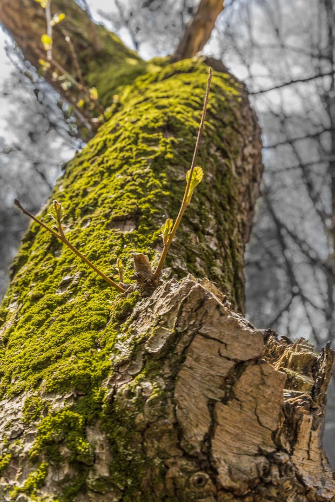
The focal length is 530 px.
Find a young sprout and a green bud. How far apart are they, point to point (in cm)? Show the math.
Young sprout: pixel (188, 192), depth ≈ 36.4 cm
Green bud: pixel (194, 181), depth ≈ 36.6 cm
Gap in the image plane ≈ 0.9 cm
Depth gap = 36.6 − 36.4 = 0.2 cm
Distance = √(gap in the image plane² + depth gap²) = √(0.9² + 0.2²) = 0.9 cm
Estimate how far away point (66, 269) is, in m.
0.44
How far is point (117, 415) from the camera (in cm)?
32.2
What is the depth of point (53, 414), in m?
0.33
